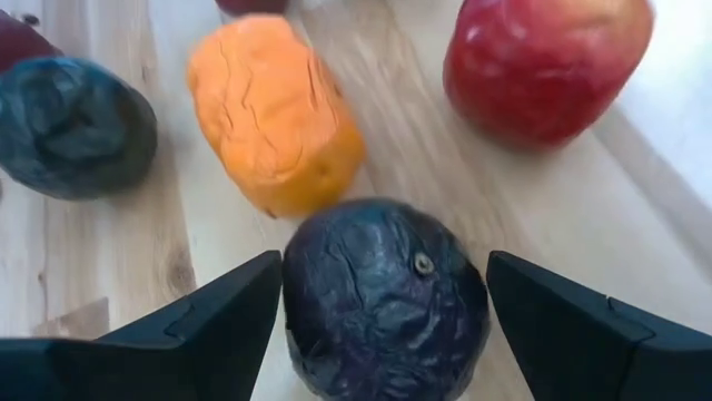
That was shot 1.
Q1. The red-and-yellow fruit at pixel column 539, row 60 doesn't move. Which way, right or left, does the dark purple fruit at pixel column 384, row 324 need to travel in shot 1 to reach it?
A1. right

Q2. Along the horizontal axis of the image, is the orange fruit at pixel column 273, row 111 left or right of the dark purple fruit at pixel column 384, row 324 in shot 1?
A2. left

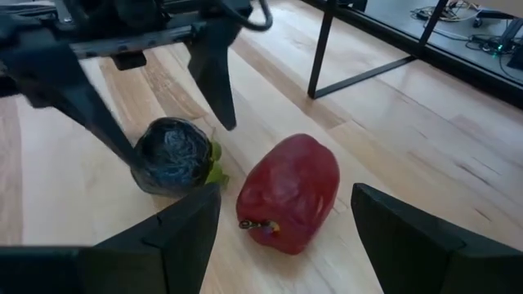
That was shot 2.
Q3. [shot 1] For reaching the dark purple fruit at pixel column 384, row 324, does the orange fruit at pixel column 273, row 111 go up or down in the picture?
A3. down

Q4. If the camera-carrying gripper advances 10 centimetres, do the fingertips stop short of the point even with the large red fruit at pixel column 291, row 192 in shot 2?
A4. no

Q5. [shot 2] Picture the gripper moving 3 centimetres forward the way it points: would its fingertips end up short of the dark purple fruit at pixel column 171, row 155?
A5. yes

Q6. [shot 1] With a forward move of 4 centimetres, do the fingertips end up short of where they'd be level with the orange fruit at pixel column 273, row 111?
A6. no

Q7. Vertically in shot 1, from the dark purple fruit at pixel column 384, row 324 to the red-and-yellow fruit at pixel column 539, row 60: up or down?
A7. up

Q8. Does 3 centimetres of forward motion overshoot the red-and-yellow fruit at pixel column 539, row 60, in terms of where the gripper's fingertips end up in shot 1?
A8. yes

